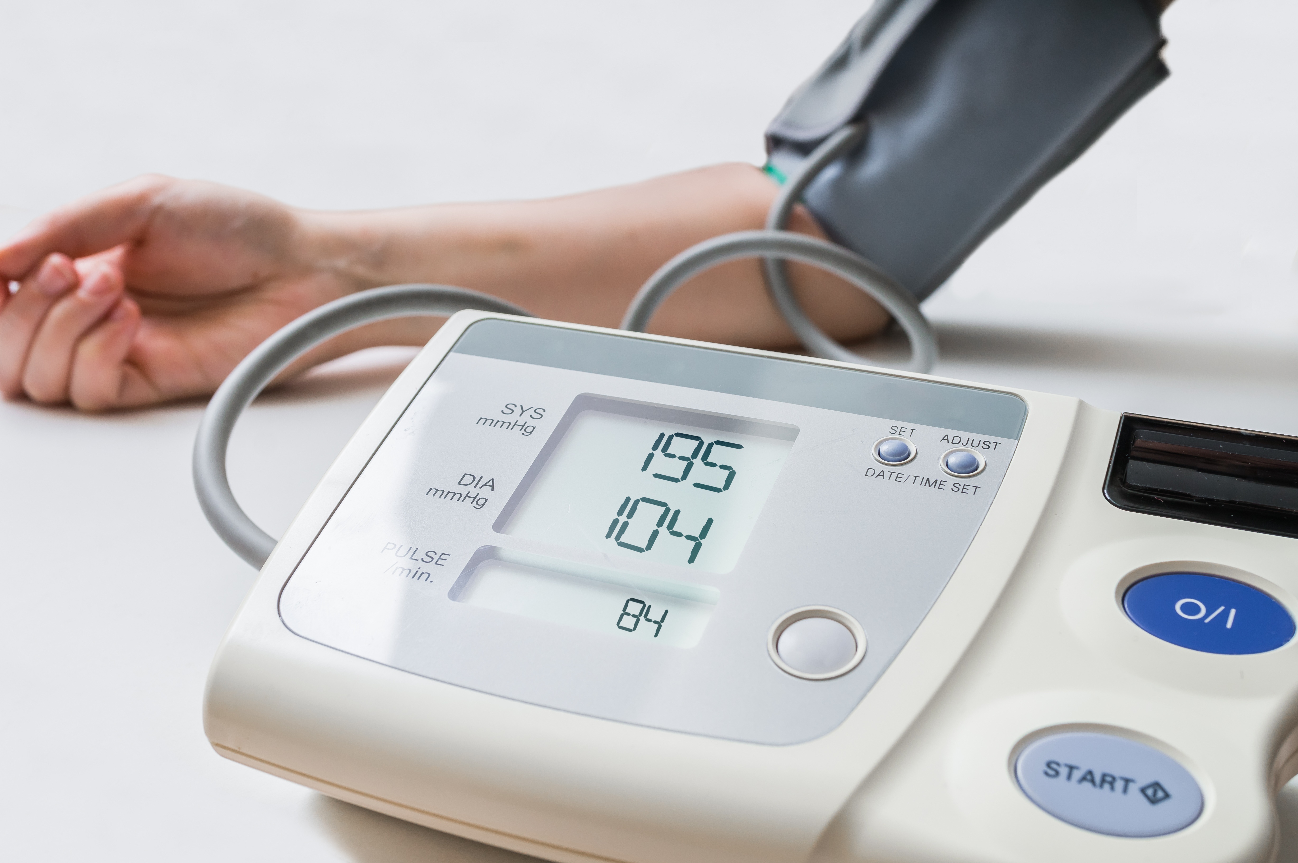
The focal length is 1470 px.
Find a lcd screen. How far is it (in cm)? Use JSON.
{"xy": [649, 484], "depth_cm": 26.6}
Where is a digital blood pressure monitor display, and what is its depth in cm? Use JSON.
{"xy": [653, 528], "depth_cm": 25.8}
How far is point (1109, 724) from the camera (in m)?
0.219
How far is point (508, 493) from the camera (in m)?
0.265
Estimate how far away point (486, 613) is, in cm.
24.5
